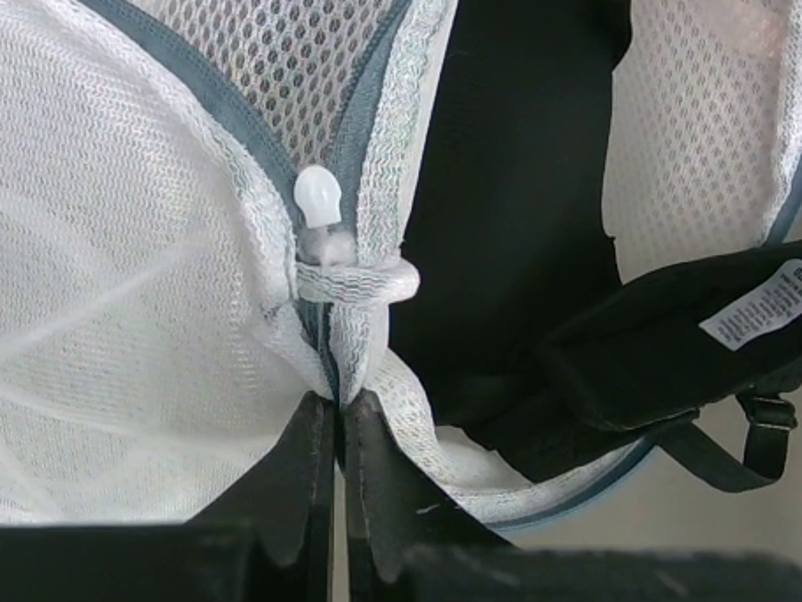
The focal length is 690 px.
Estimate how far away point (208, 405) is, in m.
0.150
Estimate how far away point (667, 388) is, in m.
0.178
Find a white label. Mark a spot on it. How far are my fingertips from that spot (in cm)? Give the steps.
Where the fingertips would meet: pixel (340, 408), depth ≈ 14.9 cm
White label: pixel (787, 296), depth ≈ 18.6 cm
Forward = object depth - fingertip depth = 18.6 - 14.9 = 3.7 cm
Right of the fingertips ≈ 12.2 cm
Down from the fingertips ≈ -2.5 cm
Distance = √(forward² + right² + down²) = √(3.7² + 12.2² + (-2.5)²) = 13.0 cm
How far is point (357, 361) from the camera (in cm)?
12.9
